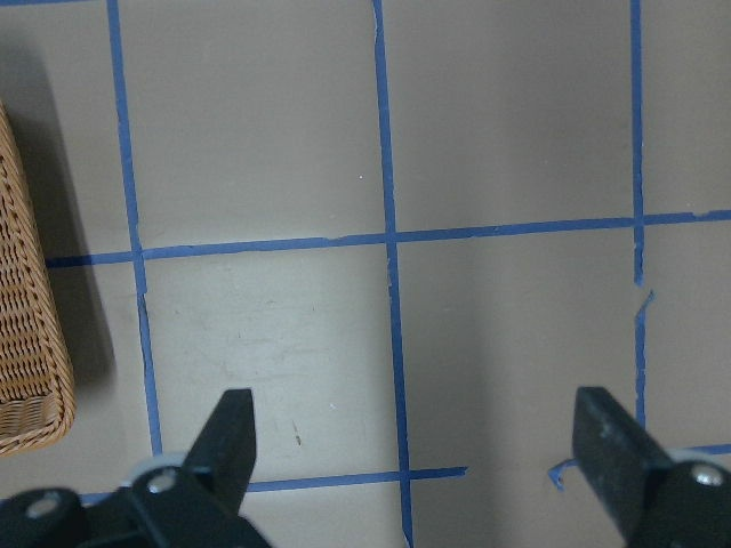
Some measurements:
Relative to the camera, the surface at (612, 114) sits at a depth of 50 cm.
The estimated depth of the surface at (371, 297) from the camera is 51 cm.
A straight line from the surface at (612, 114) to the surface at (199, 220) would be 40 cm long.
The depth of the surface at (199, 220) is 50 cm.
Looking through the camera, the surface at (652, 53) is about 50 cm away.
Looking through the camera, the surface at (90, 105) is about 48 cm away.
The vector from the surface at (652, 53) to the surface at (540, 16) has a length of 11 cm.
